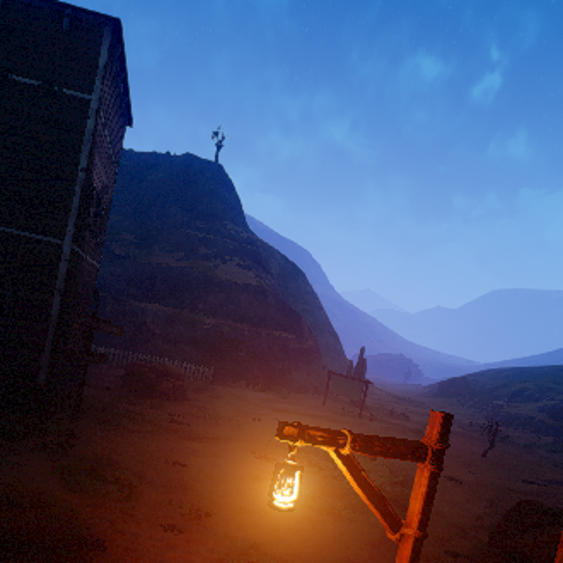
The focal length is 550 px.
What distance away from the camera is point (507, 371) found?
2729 inches

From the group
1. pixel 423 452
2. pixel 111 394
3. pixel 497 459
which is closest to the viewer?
pixel 423 452

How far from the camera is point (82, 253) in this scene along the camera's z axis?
1758 cm

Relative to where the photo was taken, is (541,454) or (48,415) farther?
(541,454)

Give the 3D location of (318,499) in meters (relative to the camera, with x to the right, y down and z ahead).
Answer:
(0.89, 5.35, 12.88)

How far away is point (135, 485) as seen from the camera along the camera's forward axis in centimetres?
1101

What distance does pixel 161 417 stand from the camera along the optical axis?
17.8 meters

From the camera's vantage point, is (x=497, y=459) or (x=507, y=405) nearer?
(x=497, y=459)

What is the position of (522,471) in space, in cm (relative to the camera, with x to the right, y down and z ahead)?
(1060, 850, 2418)

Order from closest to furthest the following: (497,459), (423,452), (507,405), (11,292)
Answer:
(423,452)
(11,292)
(497,459)
(507,405)

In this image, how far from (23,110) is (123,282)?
24.1 metres

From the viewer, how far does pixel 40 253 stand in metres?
14.8

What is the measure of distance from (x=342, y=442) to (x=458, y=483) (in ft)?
53.1

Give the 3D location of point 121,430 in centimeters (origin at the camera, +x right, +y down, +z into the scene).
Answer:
(-461, 431, 1495)

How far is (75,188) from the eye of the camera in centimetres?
1514

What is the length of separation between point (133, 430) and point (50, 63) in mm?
10397

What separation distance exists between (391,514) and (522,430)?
38879 millimetres

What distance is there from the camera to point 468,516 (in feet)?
48.4

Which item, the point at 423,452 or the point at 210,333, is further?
the point at 210,333

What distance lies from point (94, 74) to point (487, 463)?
2190 cm

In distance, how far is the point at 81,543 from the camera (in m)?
7.70

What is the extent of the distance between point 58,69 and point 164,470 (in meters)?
11.1

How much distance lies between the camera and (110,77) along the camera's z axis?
17.0 metres
